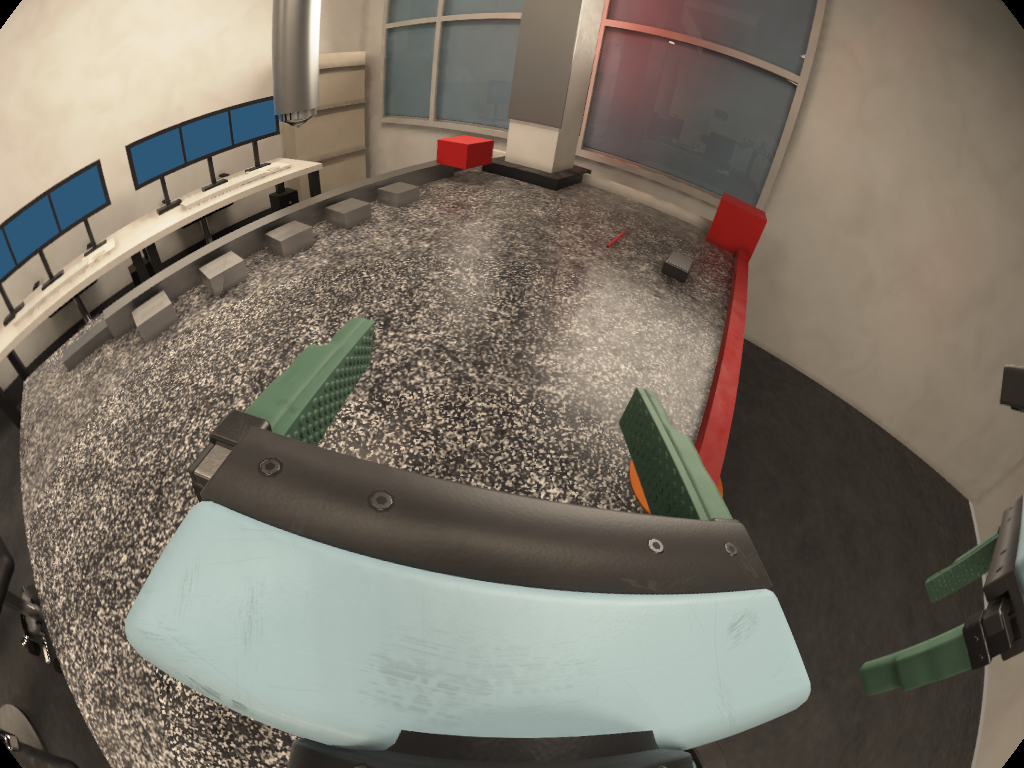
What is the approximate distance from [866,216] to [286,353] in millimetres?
2942

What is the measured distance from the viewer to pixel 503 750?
0.03 m

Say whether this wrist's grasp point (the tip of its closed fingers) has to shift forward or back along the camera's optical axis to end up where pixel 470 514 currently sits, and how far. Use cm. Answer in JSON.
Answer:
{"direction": "back", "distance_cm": 9.3}

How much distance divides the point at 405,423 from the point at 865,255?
277.1 cm

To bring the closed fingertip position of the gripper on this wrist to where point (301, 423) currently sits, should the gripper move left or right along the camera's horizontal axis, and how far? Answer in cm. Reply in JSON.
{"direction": "left", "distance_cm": 5.1}

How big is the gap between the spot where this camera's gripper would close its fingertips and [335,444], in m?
0.52

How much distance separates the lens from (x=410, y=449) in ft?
1.93

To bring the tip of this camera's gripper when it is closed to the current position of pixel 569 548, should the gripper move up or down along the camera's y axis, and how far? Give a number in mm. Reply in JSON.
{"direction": "down", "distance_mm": 32}

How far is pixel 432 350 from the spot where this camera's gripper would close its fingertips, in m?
0.63

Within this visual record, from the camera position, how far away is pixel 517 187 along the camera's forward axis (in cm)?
159.3

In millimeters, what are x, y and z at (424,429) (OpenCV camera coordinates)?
(-148, 77, 619)

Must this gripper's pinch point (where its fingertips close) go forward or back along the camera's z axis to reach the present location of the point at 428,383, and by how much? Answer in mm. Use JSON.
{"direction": "forward", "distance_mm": 539}

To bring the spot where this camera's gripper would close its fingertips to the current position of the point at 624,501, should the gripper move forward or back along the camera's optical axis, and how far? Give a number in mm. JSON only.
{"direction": "forward", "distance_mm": 413}

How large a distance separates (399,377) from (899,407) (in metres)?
3.44

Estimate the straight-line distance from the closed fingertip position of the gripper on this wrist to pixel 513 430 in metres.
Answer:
0.49

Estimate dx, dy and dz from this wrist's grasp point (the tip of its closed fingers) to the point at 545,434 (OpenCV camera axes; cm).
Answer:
(6.1, 9.1, 49.0)

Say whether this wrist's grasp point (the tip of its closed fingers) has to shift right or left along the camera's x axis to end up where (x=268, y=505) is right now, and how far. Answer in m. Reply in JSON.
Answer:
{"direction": "left", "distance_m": 0.035}

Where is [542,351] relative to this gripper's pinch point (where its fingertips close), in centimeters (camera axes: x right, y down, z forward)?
(6.8, -6.5, 63.9)

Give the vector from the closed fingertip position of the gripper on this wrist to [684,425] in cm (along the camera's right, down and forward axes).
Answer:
(34.8, 8.7, 54.1)

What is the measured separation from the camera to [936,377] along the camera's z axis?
1487 millimetres
